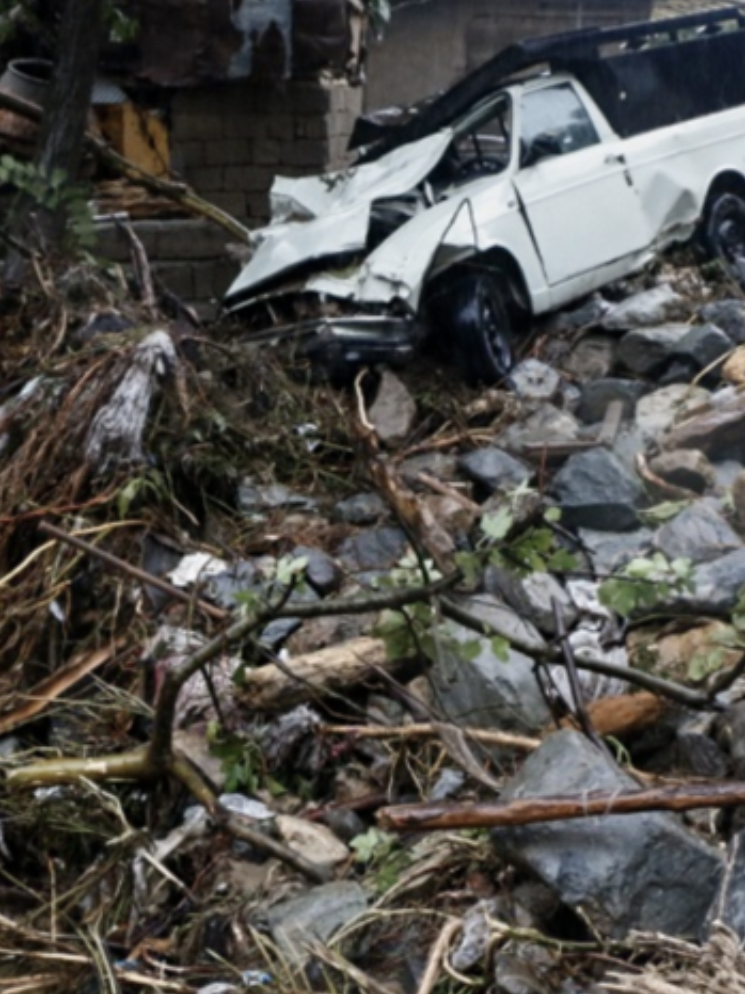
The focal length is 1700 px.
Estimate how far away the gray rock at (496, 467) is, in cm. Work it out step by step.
Opposite edges: (463, 453), (520, 488)
True size ~ 27.8 cm
Size in the image = sqrt((520 - 463)**2 + (488 - 453)**2) = 67 px
Distance = focal length * true size / size in the image = 1700 * 27.8 / 67 = 705.4 cm
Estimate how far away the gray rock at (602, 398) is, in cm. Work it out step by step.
Opposite edges: (575, 406), (646, 390)
True size ~ 34.9 cm
Size in the image = sqrt((646 - 575)**2 + (406 - 390)**2) = 73 px
Distance = focal length * true size / size in the image = 1700 * 34.9 / 73 = 812.7 cm
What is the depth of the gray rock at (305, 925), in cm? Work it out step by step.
Opposite edges: (272, 940), (362, 885)
True size ~ 26.9 cm
Size in the image = sqrt((362 - 272)**2 + (940 - 885)**2) = 105 px
Distance = focal length * true size / size in the image = 1700 * 26.9 / 105 = 435.5 cm
